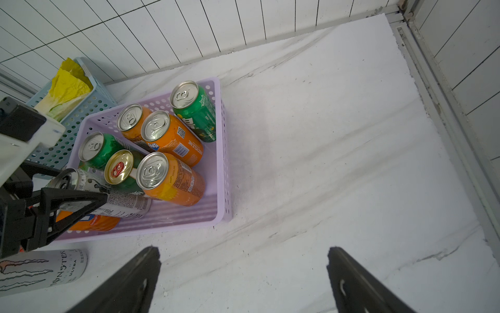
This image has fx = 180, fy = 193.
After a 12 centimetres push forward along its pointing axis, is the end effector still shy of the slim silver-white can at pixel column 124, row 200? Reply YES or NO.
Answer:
YES
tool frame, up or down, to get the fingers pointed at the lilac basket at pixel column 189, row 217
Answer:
down
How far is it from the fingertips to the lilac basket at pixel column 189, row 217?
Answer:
27.2 centimetres
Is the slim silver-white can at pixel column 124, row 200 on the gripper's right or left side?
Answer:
left
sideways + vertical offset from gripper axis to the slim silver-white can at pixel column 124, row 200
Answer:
left 21.5 centimetres / down 11.8 centimetres
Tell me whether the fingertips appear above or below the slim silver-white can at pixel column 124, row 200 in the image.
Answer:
below
